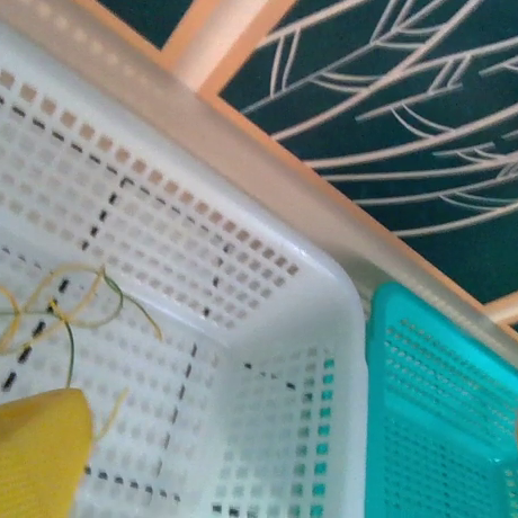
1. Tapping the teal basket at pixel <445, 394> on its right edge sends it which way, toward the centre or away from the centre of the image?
toward the centre
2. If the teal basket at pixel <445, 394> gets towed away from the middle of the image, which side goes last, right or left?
left
